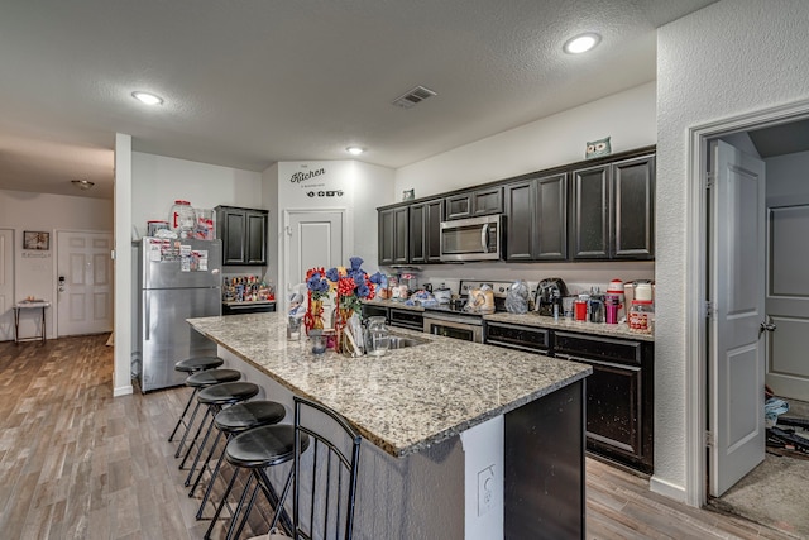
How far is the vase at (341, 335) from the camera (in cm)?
191.0
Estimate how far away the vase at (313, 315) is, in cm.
218.2
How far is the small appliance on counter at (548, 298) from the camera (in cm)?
330.1
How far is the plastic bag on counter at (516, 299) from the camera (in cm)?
341.2
